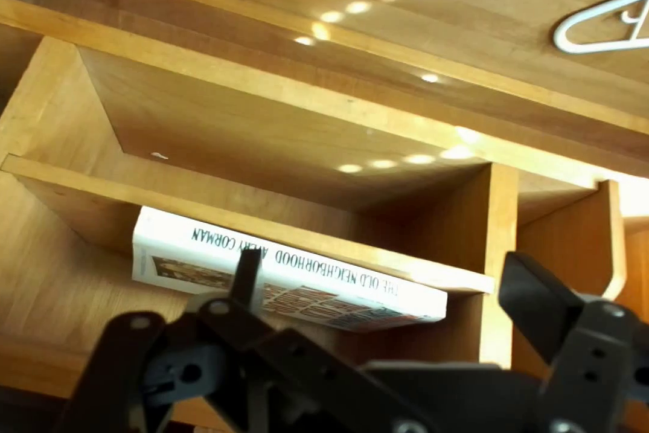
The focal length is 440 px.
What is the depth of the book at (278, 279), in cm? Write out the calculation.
Physical span ≈ 17.6 cm
Edges: (133, 241), (433, 321)
Span in pixels = sqrt((433 - 133)^2 + (321 - 241)^2) = 310 px
Depth = focal length * physical span / span in pixels = 440 * 17.6 / 310 = 25.0 cm
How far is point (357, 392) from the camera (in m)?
0.077
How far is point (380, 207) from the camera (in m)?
0.375
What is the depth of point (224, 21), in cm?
41.4
